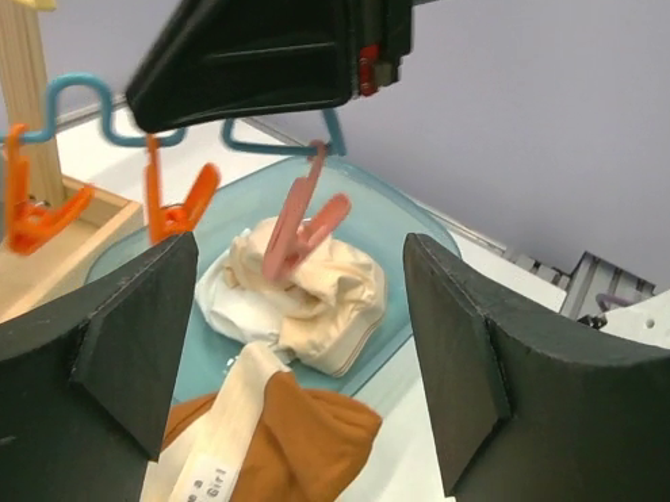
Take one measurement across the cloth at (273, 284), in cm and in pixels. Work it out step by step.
Real span ≈ 18.3 cm
Edge pixels: (217, 261), (377, 327)
Apparent span = √((377 - 217)² + (327 - 261)²) = 173 px
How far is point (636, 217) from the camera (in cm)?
64.9
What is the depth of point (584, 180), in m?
0.666
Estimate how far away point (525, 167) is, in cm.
70.2
